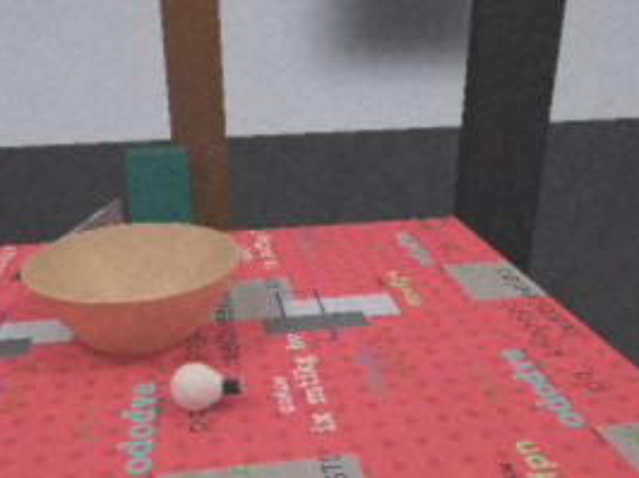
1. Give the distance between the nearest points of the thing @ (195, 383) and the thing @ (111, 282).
Approx. 49 millimetres
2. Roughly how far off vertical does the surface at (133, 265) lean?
Approx. 33 deg
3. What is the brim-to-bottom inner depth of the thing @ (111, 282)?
Approx. 58 millimetres
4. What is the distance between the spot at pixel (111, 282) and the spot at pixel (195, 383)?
Approx. 213 millimetres
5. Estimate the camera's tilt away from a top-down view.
Approx. 70 deg
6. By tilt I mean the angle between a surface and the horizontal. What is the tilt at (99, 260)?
Approx. 59 deg
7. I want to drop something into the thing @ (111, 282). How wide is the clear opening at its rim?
Approx. 173 millimetres
